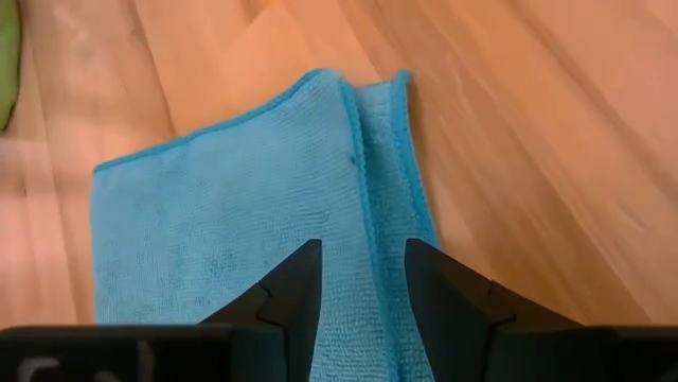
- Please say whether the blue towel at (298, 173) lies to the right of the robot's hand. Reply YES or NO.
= NO.
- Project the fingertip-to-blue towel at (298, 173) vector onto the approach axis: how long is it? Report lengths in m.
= 0.053
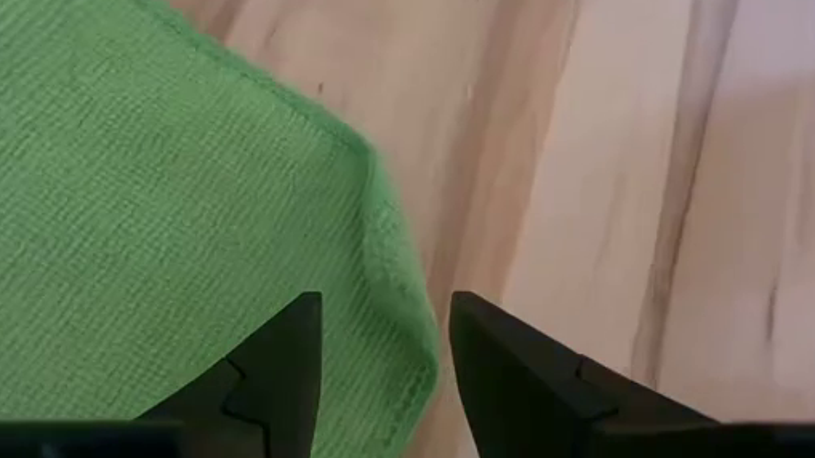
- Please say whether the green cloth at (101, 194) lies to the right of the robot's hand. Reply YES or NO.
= NO.
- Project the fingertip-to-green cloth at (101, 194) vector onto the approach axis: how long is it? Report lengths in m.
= 0.018
